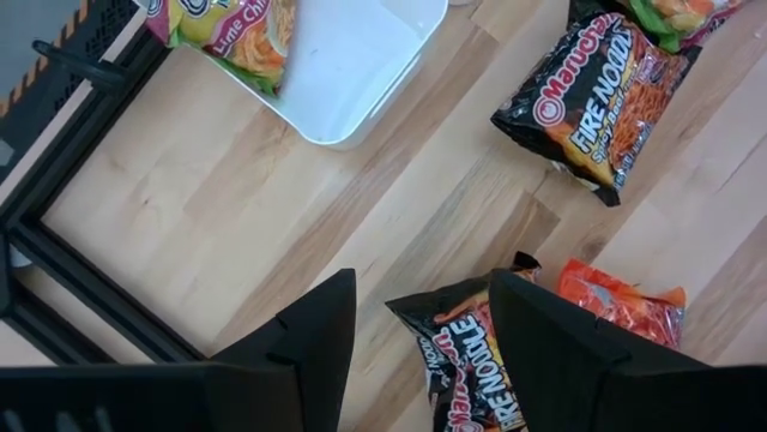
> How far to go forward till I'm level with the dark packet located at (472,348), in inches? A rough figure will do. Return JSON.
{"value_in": 5}
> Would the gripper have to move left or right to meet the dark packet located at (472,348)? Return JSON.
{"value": "right"}
